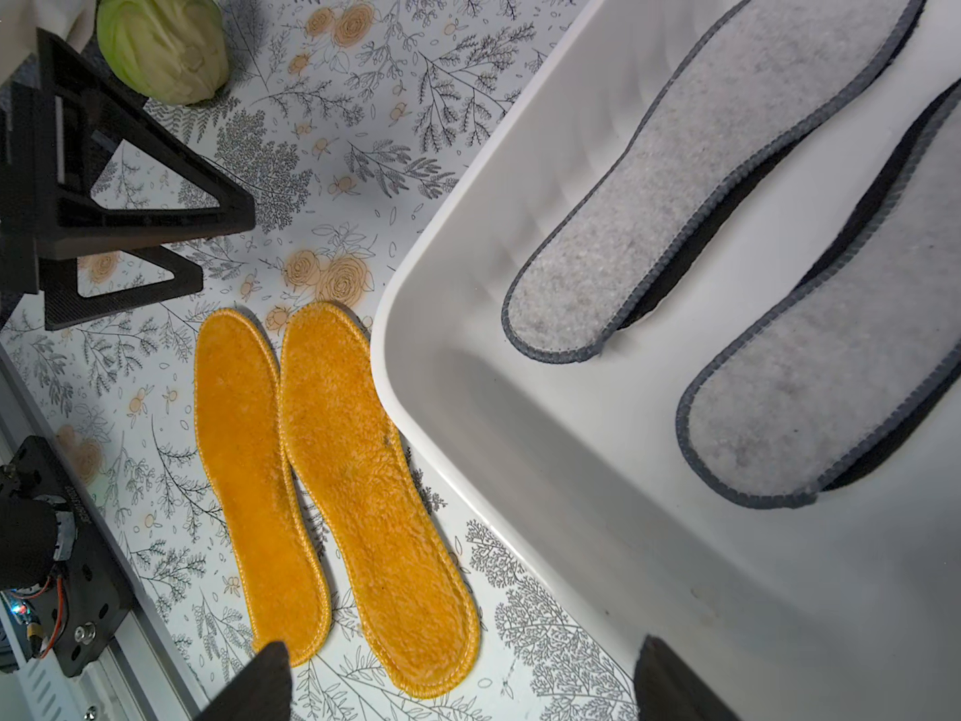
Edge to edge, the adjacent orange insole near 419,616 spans 58 mm.
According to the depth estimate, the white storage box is 177 mm from the camera.
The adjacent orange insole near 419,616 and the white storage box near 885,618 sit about 200 mm from each other.
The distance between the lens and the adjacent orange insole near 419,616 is 239 mm.
